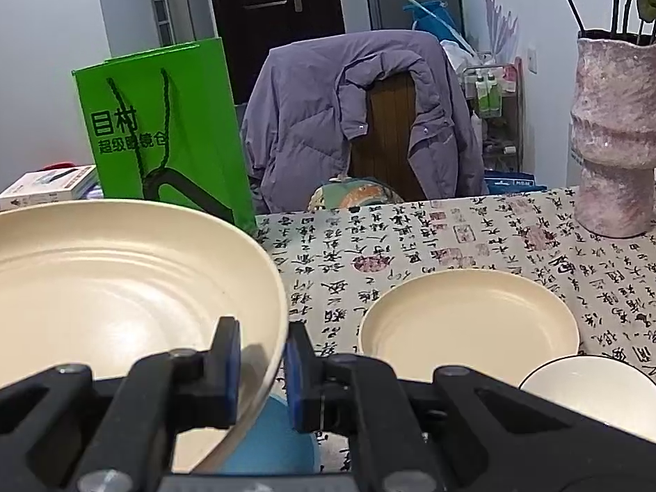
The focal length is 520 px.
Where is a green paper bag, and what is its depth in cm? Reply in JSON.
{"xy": [159, 112], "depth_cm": 60.6}
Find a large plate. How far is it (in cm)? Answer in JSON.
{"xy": [492, 322], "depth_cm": 45.7}
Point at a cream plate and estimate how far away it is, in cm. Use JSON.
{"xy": [604, 388], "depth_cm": 29.8}
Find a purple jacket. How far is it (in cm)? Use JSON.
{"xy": [306, 106], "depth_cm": 125.8}
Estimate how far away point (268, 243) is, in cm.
69.5
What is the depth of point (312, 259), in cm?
63.9
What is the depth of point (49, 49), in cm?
279.0
